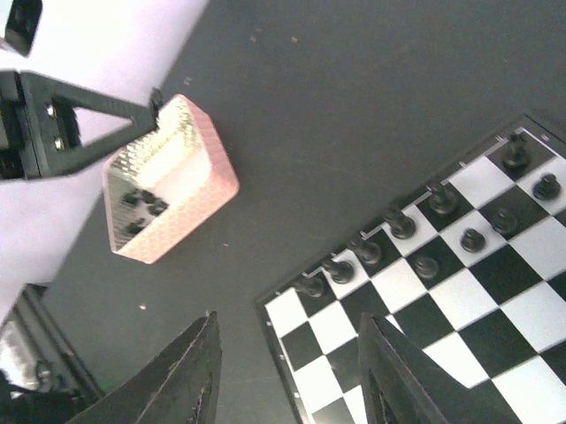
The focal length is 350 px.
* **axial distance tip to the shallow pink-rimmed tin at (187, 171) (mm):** 387
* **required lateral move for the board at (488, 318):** right
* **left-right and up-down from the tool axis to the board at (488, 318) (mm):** 132 right, 88 down
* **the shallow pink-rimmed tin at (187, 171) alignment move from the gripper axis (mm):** 138 left, 88 down
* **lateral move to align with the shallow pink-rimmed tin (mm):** 138 left
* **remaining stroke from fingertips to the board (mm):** 102
